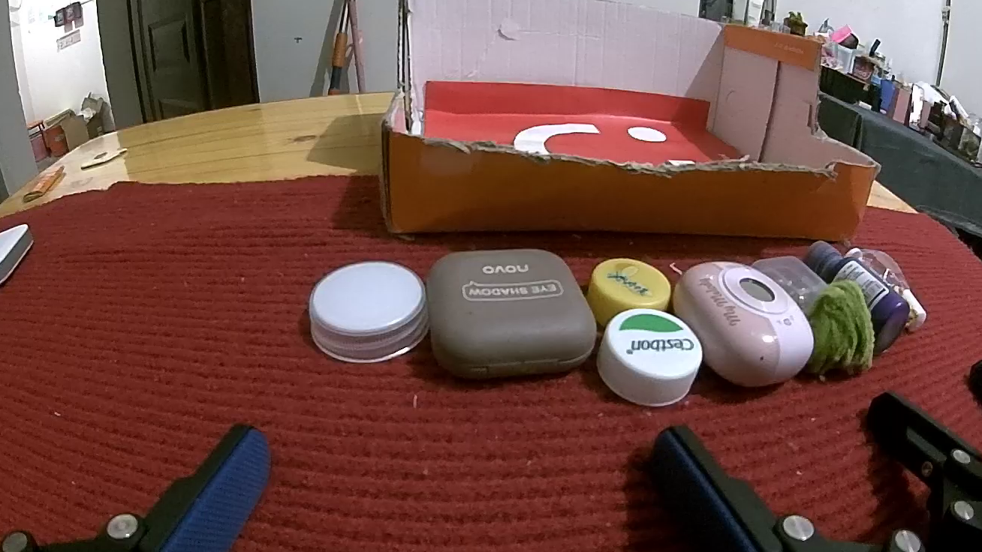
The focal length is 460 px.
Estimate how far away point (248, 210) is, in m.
0.222
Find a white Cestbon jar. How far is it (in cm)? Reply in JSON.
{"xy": [648, 355], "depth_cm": 12.1}
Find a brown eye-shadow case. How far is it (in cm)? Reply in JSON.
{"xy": [507, 310], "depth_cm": 13.0}
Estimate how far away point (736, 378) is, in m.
0.119
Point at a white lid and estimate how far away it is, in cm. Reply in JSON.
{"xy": [368, 309], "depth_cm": 13.9}
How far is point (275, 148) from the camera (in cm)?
31.9
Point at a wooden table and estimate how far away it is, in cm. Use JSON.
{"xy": [233, 138], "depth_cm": 35.1}
